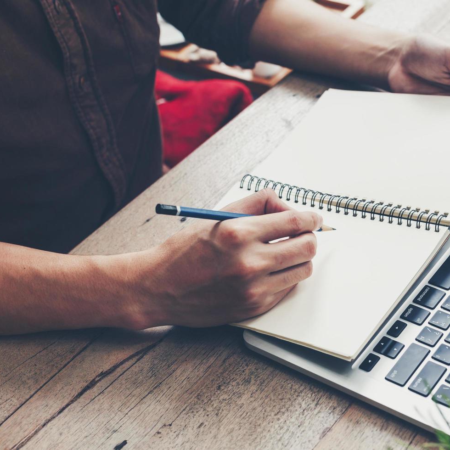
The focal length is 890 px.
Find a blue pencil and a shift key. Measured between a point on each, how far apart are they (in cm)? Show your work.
Blue pencil: pixel (207, 214), depth ≈ 76.5 cm
Shift key: pixel (407, 364), depth ≈ 72.9 cm
Difference across the image ≈ 20.8 cm
Depth difference = 76.5 − 72.9 = 3.6 cm
Distance = √(difference across the image² + depth difference²) = √(20.8² + 3.6²) = 21.1 cm
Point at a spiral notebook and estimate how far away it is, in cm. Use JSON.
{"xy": [372, 203], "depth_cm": 82.9}
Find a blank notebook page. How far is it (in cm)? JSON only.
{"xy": [393, 148], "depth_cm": 88.4}
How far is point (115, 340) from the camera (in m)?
0.80
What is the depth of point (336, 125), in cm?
93.2
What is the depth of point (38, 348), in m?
0.79
